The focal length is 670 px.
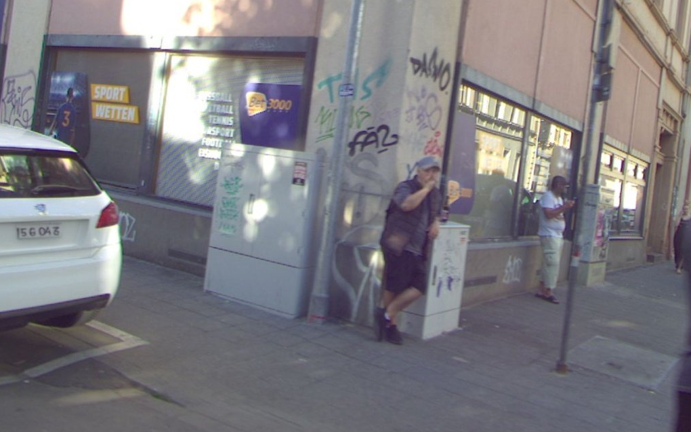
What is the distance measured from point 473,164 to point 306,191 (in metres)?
2.41

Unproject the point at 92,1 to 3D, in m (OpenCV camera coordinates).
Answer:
(-3.35, -2.74, 8.85)

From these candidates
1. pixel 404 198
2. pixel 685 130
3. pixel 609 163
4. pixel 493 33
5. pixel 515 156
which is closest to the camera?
pixel 404 198

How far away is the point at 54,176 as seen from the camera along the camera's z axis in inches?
178

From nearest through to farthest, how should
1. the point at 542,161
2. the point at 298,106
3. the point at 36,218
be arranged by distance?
1. the point at 36,218
2. the point at 298,106
3. the point at 542,161

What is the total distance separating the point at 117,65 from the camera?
8639mm

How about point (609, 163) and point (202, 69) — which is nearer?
point (202, 69)

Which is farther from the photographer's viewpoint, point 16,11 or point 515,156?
point 16,11

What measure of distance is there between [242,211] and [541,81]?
483cm

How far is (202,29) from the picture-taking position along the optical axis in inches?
301

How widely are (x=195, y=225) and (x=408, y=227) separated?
2803 mm

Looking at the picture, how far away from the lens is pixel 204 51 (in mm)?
7733

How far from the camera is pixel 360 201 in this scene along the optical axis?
256 inches

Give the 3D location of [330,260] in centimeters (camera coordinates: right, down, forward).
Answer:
(-13, 39, 625)

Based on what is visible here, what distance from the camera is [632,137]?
14282 mm

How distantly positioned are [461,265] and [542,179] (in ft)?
17.7

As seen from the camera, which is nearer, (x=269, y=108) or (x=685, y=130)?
(x=269, y=108)

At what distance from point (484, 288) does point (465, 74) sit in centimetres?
263

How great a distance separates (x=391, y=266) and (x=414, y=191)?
26.2 inches

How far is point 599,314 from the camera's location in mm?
8889

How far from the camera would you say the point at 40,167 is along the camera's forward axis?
14.5ft

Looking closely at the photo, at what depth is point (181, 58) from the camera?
805 centimetres

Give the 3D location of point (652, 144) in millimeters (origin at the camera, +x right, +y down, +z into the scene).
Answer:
(7598, -1714, 16173)
